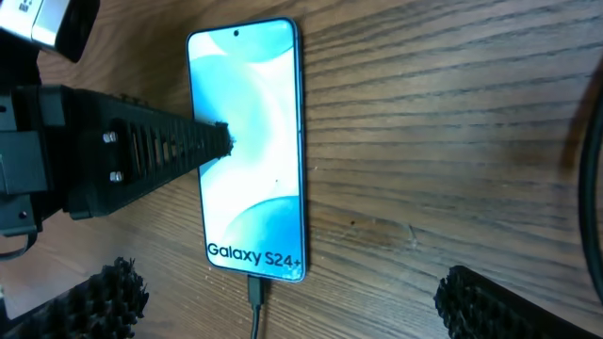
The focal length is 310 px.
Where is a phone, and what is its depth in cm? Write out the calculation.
Pixel: (243, 55)
Opposite edges: (243, 24), (253, 274)
Apparent span = sqrt((253 - 243)^2 + (274 - 24)^2) = 250 px
Physical span ≈ 16.1 cm
Distance = focal length * physical span / apparent span = 310 * 16.1 / 250 = 20.0 cm
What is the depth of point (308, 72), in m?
0.175
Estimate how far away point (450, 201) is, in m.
0.146
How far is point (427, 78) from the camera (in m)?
0.142
